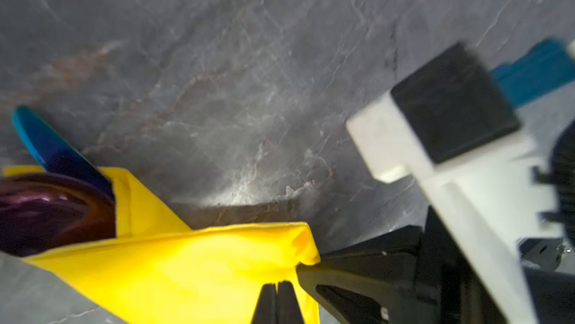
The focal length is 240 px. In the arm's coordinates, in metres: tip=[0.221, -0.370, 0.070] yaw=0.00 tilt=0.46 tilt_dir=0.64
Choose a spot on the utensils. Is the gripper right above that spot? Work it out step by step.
Utensils: pixel (37, 210)
Where the gripper would land: (241, 244)
Offset right in the image ≈ -0.081 m
Offset up in the image ≈ 0.033 m
Image right, in the arm's axes = (cos(yaw), sin(yaw)) = (cos(0.00), sin(0.00)) = (1.000, 0.000)
Image up, in the arm's axes = (-sin(yaw), cos(yaw)) = (0.000, 1.000)
Move = offset right × image right + offset up × image up = -0.081 × (1.000, 0.000) + 0.033 × (0.000, 1.000) = (-0.081, 0.033) m
Goal = tip + move = (0.221, -0.370) + (-0.081, 0.033) = (0.140, -0.337) m
Length of the move = √((-0.081)² + 0.033²) = 0.087 m
Lined up (within 0.02 m)? 0.087 ≥ 0.02, so no
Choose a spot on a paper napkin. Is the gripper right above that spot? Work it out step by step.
Paper napkin: pixel (166, 276)
Where the gripper would land: (241, 244)
Offset right in the image ≈ -0.039 m
Offset up in the image ≈ -0.009 m
Image right, in the arm's axes = (cos(yaw), sin(yaw)) = (cos(0.00), sin(0.00)) = (1.000, 0.000)
Image up, in the arm's axes = (-sin(yaw), cos(yaw)) = (0.000, 1.000)
Move = offset right × image right + offset up × image up = -0.039 × (1.000, 0.000) + (-0.009) × (0.000, 1.000) = (-0.039, -0.009) m
Goal = tip + move = (0.221, -0.370) + (-0.039, -0.009) = (0.182, -0.379) m
Length of the move = √((-0.039)² + (-0.009)²) = 0.040 m
Lined up (within 0.02 m)? 0.040 ≥ 0.02, so no
